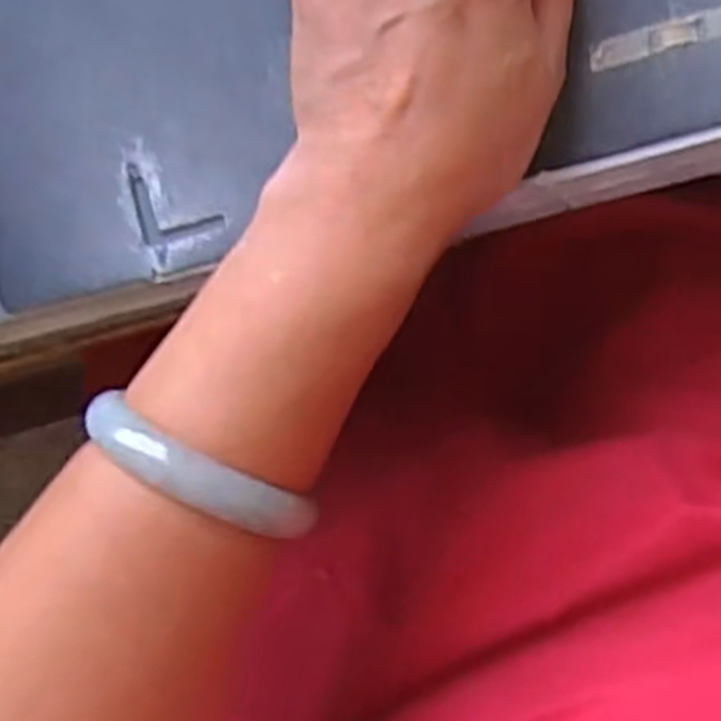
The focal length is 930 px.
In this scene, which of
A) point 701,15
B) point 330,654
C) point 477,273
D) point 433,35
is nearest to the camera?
point 433,35

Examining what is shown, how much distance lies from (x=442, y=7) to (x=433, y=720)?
0.752 ft

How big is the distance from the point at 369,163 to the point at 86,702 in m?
0.15

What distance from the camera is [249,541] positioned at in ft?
0.89

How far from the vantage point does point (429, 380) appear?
1.463 ft

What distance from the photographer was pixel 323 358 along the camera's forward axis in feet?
0.86

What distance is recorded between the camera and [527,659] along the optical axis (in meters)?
0.33

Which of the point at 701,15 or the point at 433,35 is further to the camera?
the point at 701,15

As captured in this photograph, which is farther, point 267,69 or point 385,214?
point 267,69

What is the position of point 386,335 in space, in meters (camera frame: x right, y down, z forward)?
(0.008, -0.007, 0.274)

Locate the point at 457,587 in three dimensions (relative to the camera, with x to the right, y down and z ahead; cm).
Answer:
(3.6, 8.1, 35.6)

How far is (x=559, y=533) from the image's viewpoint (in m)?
0.35

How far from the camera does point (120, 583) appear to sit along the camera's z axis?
25.7 centimetres

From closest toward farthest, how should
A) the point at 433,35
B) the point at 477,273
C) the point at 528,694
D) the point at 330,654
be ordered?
the point at 433,35 → the point at 528,694 → the point at 330,654 → the point at 477,273

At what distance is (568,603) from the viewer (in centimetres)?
33.0

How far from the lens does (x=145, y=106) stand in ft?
1.03

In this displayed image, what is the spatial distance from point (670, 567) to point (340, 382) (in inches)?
5.38

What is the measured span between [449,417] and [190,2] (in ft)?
0.70

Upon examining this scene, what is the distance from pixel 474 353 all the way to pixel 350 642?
5.28 inches

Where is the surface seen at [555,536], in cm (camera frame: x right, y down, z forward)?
(7.2, 6.3, 34.9)

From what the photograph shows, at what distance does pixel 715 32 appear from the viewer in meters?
0.29

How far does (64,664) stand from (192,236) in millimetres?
128

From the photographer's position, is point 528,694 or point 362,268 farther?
point 528,694
